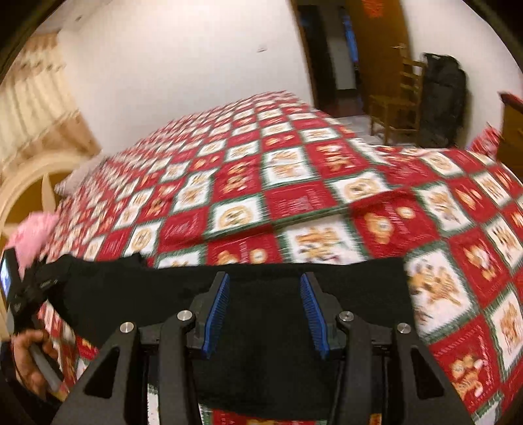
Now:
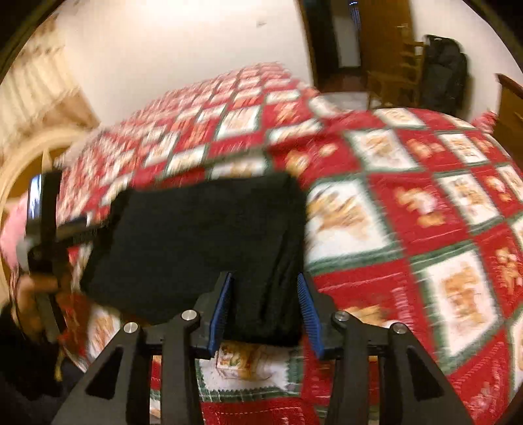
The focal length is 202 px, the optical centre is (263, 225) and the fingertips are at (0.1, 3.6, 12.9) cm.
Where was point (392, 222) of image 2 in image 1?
[469, 284]
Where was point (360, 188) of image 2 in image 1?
[444, 256]
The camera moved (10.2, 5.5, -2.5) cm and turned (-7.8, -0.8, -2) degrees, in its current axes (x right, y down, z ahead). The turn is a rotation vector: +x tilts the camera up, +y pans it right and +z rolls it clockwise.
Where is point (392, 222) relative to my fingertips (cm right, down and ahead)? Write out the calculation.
Same point in image 1: (469, 284)
Lens distortion: too large to triangulate
Depth by eye ≈ 14.3 cm
Right of the camera ≈ 10.7 cm
Down from the camera ≈ -0.2 cm
From the fingertips = (right, down, depth) - fingertips = (10.7, -0.2, 14.3) - (0.1, 3.6, 12.9) = (10.6, -3.8, 1.4) cm
Would closing now pinch that exact spot? no
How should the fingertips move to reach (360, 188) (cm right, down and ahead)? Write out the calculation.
Same point in image 1: (444, 256)
Lens distortion: too large to triangulate
Depth by eye ≈ 17.2 cm
Right of the camera ≈ 9.2 cm
Down from the camera ≈ -3.5 cm
From the fingertips = (right, down, depth) - fingertips = (9.2, -3.5, 17.2) - (0.1, 3.6, 12.9) = (9.1, -7.1, 4.3) cm
Would closing now pinch that exact spot? no
